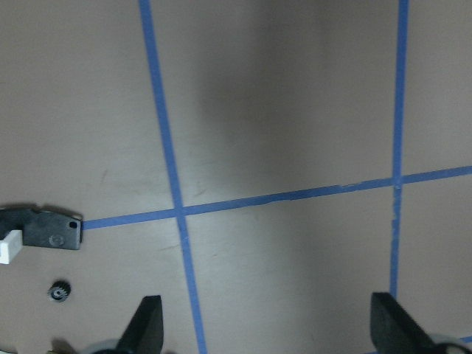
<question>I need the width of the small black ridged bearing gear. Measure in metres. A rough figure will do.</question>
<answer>0.03</answer>
